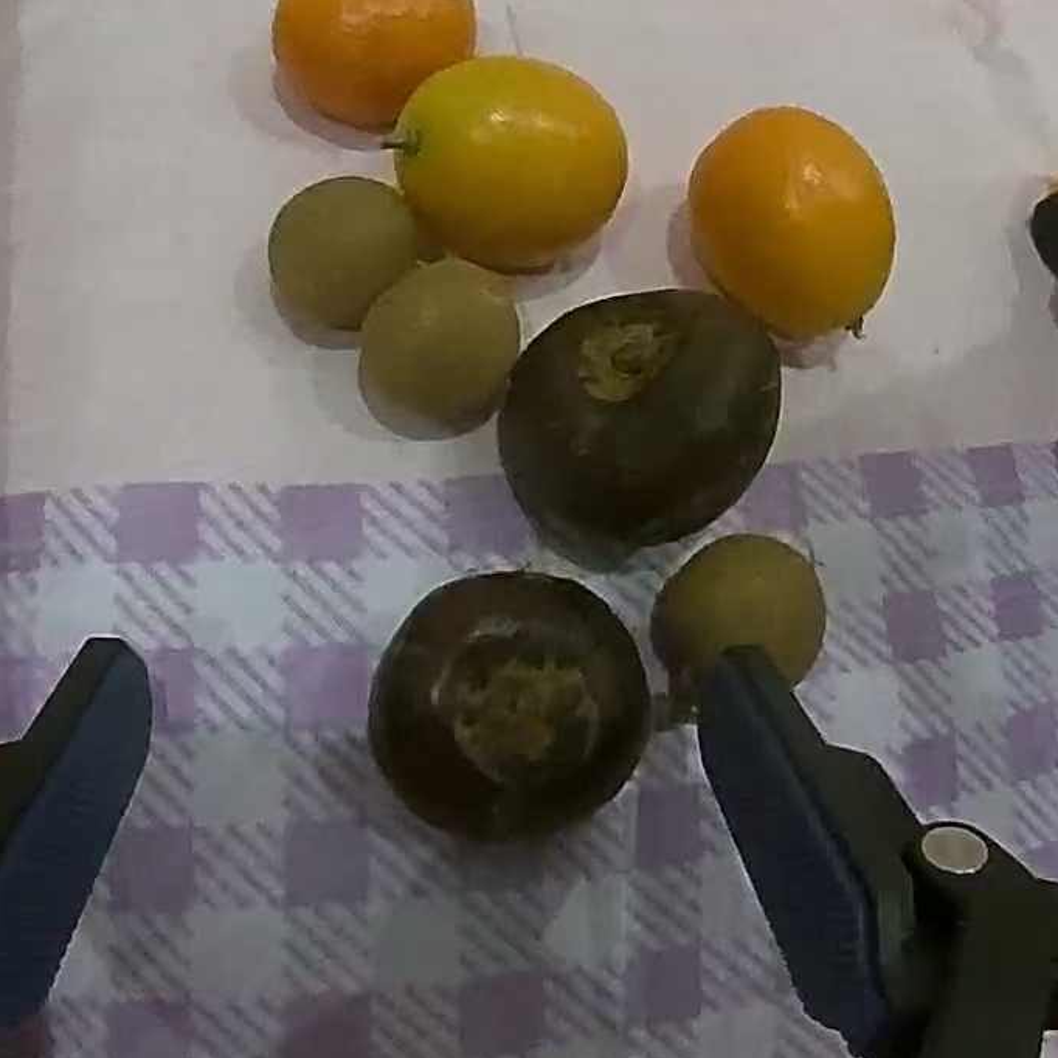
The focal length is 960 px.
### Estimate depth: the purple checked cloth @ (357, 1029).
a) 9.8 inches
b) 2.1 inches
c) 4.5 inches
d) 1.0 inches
c) 4.5 inches

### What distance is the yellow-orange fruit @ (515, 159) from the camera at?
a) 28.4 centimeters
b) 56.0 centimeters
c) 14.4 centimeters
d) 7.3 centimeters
c) 14.4 centimeters

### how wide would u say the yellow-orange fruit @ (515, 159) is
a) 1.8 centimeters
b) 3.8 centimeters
b) 3.8 centimeters

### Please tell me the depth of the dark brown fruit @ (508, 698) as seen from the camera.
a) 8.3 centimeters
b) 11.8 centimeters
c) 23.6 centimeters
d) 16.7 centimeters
b) 11.8 centimeters

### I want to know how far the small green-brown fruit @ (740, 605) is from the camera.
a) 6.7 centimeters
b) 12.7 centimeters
b) 12.7 centimeters

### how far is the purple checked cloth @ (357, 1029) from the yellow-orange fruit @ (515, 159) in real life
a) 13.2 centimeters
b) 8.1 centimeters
a) 13.2 centimeters

